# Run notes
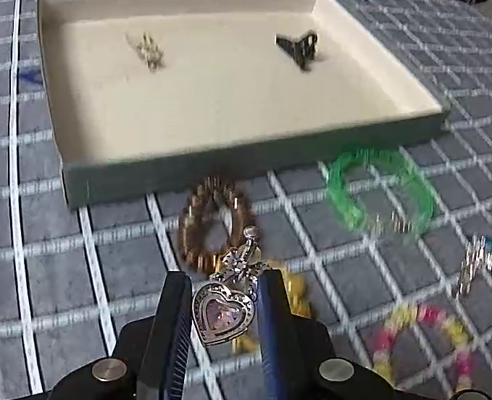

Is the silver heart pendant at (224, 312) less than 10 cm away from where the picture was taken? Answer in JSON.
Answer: {"answer": false}
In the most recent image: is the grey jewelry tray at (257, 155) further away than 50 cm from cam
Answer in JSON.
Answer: {"answer": false}
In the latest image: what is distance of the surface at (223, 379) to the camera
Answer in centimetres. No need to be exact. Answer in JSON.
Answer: {"answer_cm": 20}
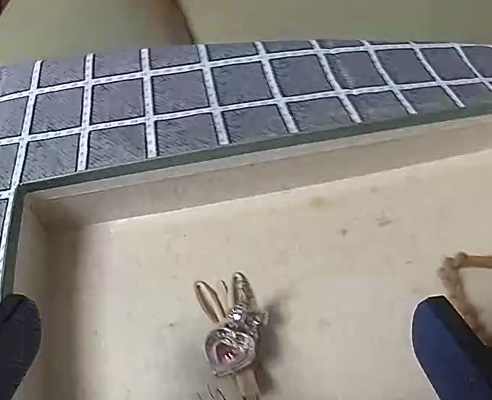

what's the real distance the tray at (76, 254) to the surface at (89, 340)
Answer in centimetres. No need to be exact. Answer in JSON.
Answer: {"answer_cm": 4}
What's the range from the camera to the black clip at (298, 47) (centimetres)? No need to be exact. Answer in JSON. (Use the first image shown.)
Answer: {"answer_cm": 36}
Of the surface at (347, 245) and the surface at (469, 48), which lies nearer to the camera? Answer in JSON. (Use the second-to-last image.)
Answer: {"answer": "surface at (347, 245)"}
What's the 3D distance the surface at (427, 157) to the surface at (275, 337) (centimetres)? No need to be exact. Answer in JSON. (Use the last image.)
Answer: {"answer_cm": 12}
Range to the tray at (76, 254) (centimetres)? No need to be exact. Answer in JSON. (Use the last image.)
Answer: {"answer_cm": 19}
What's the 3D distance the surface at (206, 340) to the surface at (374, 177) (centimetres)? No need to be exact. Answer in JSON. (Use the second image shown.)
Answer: {"answer_cm": 12}
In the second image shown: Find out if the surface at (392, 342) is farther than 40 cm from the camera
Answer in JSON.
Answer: {"answer": false}
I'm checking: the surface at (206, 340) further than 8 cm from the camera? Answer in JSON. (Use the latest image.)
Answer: {"answer": true}
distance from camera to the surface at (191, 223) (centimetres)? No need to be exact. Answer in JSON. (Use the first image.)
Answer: {"answer_cm": 24}
